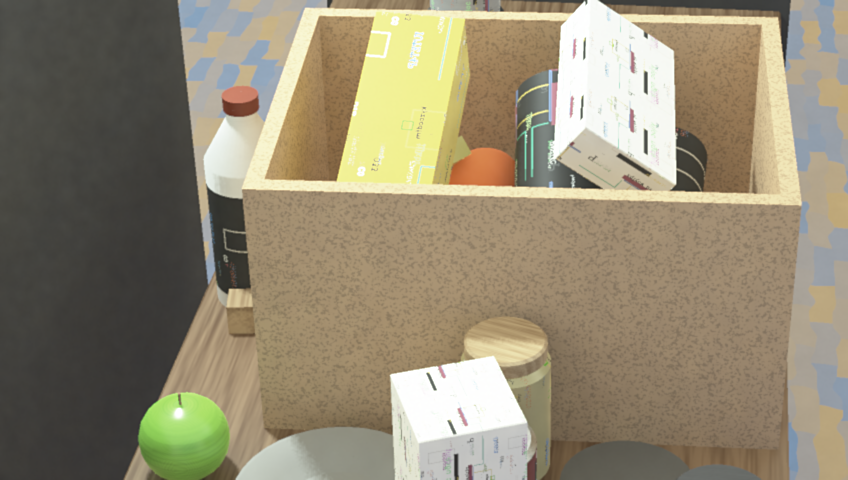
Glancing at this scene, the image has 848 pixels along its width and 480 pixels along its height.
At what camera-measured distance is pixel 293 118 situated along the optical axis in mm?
1497

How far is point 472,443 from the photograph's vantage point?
45.29 inches

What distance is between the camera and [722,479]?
4.105ft

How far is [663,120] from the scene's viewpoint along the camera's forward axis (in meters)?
1.478

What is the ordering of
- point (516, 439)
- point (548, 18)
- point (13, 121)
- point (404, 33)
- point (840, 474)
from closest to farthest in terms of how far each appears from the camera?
1. point (516, 439)
2. point (404, 33)
3. point (548, 18)
4. point (13, 121)
5. point (840, 474)

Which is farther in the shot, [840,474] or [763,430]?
[840,474]

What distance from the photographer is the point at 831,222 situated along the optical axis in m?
3.483

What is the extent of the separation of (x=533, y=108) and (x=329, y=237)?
0.748 ft

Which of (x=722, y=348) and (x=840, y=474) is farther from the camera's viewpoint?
(x=840, y=474)

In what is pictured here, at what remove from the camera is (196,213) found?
235.2 centimetres

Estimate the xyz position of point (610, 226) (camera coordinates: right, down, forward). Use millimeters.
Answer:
(134, -10, 1355)

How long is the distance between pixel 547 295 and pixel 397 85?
206mm

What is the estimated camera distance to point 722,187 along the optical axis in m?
1.658

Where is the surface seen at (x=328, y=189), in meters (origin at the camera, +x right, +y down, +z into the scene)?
(-0.069, -0.036, 1.365)

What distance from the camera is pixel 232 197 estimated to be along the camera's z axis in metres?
1.559

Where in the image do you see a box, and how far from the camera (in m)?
[408,101], 1.448 m

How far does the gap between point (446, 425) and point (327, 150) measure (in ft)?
1.868

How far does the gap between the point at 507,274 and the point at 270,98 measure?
2610 mm
